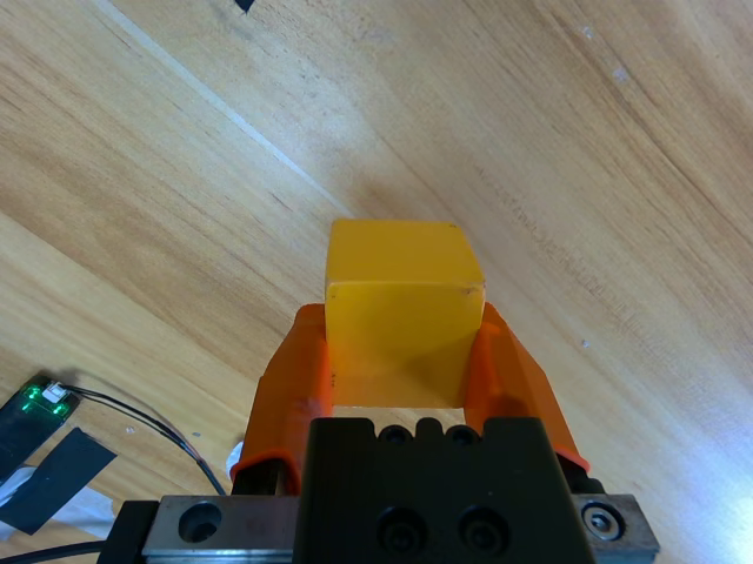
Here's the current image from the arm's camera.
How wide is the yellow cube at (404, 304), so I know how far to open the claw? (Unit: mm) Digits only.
40
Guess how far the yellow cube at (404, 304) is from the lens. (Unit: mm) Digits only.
118
